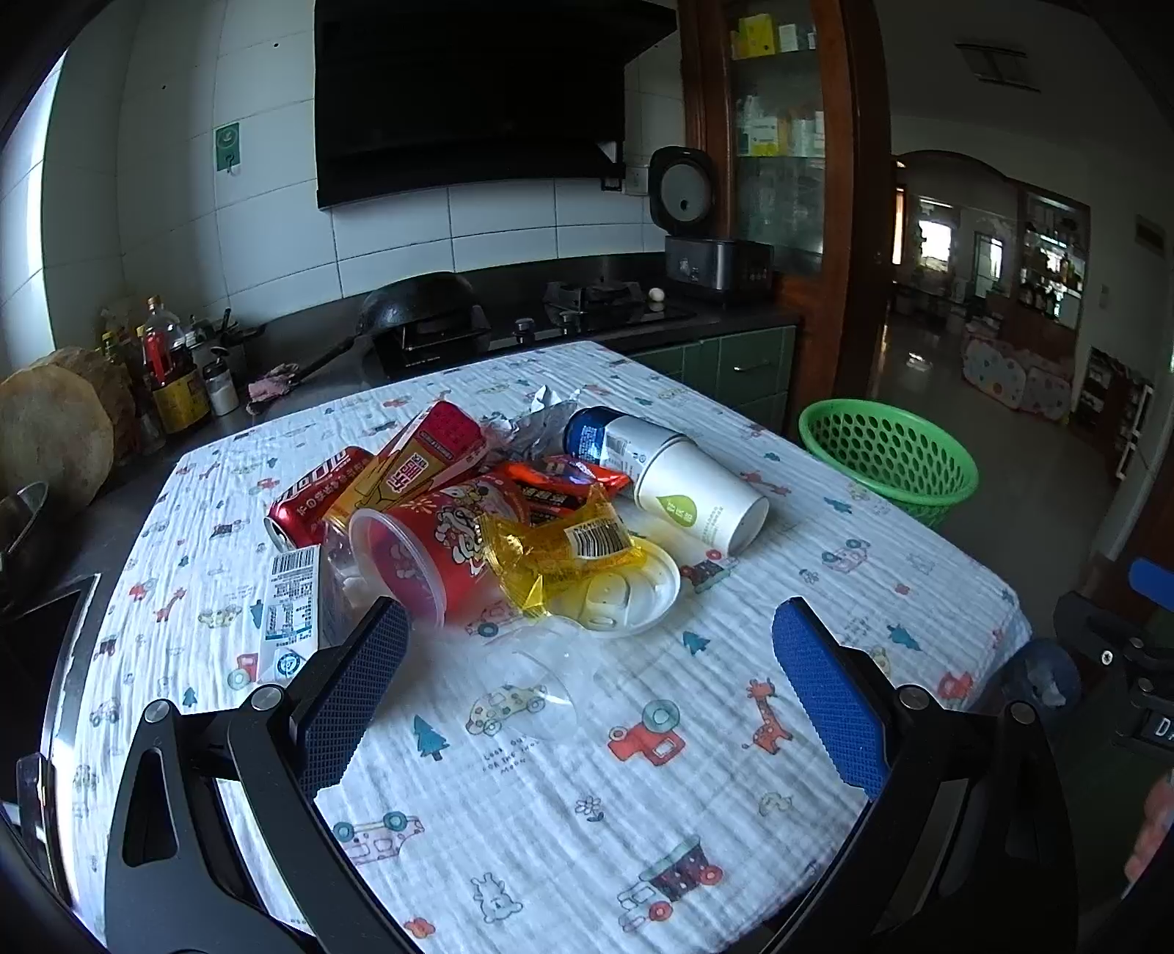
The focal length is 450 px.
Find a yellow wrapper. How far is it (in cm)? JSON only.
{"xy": [536, 564], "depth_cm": 25.2}
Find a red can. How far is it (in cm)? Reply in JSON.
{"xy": [295, 525], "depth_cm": 29.5}
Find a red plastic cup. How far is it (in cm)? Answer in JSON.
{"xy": [417, 551], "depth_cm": 23.5}
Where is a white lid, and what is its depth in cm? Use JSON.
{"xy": [621, 601], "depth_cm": 28.9}
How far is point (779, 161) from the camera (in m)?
1.080
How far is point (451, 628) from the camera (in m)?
0.280
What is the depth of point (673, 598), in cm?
28.0
